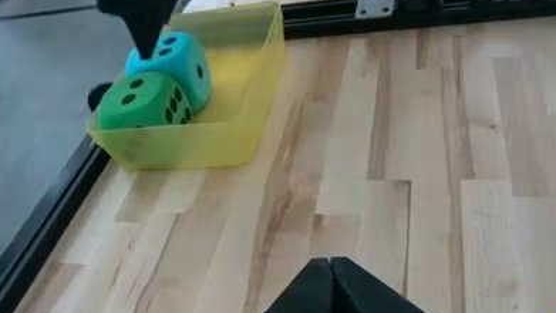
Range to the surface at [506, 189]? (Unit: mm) 401
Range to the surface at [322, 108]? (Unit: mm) 547
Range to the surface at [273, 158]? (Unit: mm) 503
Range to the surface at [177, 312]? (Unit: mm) 387
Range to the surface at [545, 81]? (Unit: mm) 493
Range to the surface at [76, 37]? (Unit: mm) 3252
